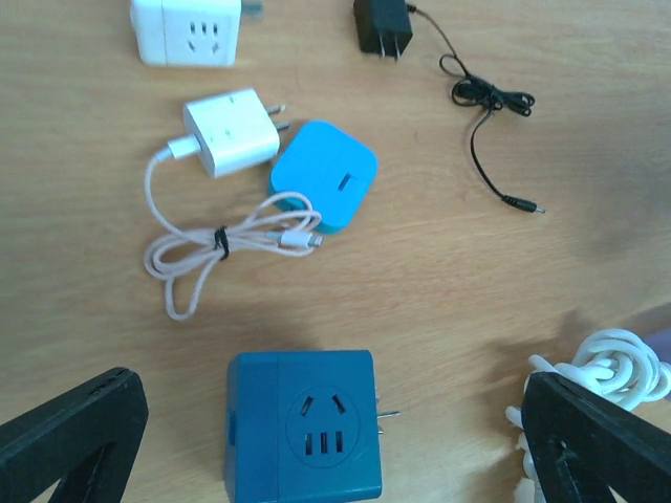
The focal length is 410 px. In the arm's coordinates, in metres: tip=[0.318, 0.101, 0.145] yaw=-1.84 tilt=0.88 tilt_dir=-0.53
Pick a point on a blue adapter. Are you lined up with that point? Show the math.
Blue adapter: at (301, 408)
Going straight down, the gripper lands at: (279, 401)
Error right in the image: about 0.009 m
Error up in the image: about -0.003 m
Image right, in the arm's axes = (cos(yaw), sin(yaw)) = (cos(-1.84), sin(-1.84)) = (-0.266, -0.964)
Image up, in the arm's axes = (-sin(yaw), cos(yaw)) = (0.964, -0.266)
Move = error right * image right + error up * image up = 0.009 * (-0.266, -0.964) + (-0.003) * (0.964, -0.266) = (-0.005, -0.008) m
Target = tip + move = (0.318, 0.101) + (-0.005, -0.008) = (0.313, 0.093) m
Distance to move = sqrt((-0.005)^2 + (-0.008)^2) = 0.009 m
Lined up (within 0.02 m)? 0.009 < 0.02, so yes
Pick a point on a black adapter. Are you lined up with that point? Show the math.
Black adapter: at (383, 20)
Going straight down, the gripper lands at: (279, 401)
Error right in the image: about 0.065 m
Error up in the image: about 0.265 m
Image right, in the arm's axes = (cos(yaw), sin(yaw)) = (cos(-1.84), sin(-1.84)) = (-0.266, -0.964)
Image up, in the arm's axes = (-sin(yaw), cos(yaw)) = (0.964, -0.266)
Move = error right * image right + error up * image up = 0.065 * (-0.266, -0.964) + 0.265 * (0.964, -0.266) = (0.238, -0.133) m
Target = tip + move = (0.318, 0.101) + (0.238, -0.133) = (0.556, -0.032) m
Distance to move = sqrt(0.238^2 + (-0.133)^2) = 0.273 m
Lined up (within 0.02 m)? 0.273 >= 0.02, so no
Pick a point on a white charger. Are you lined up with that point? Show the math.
White charger: at (178, 31)
Going straight down, the gripper lands at: (279, 401)
Error right in the image: about -0.068 m
Error up in the image: about 0.198 m
Image right, in the arm's axes = (cos(yaw), sin(yaw)) = (cos(-1.84), sin(-1.84)) = (-0.266, -0.964)
Image up, in the arm's axes = (-sin(yaw), cos(yaw)) = (0.964, -0.266)
Move = error right * image right + error up * image up = -0.068 * (-0.266, -0.964) + 0.198 * (0.964, -0.266) = (0.209, 0.013) m
Target = tip + move = (0.318, 0.101) + (0.209, 0.013) = (0.527, 0.114) m
Distance to move = sqrt(0.209^2 + 0.013^2) = 0.209 m
Lined up (within 0.02 m)? 0.209 >= 0.02, so no
